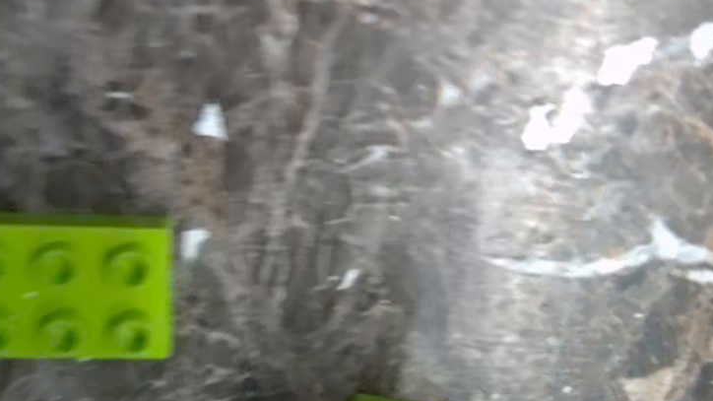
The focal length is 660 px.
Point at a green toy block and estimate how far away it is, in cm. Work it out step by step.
Pixel: (31, 288)
Opposite edges: (26, 216), (26, 358)
Size in pixels = 358 − 216 = 142 px
Physical size ≈ 3.2 cm
Depth = focal length × physical size / size in pixels = 660 × 3.2 / 142 = 14.9 cm
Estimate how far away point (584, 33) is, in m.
0.157
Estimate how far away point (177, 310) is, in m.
0.170
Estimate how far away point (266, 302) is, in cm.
17.1
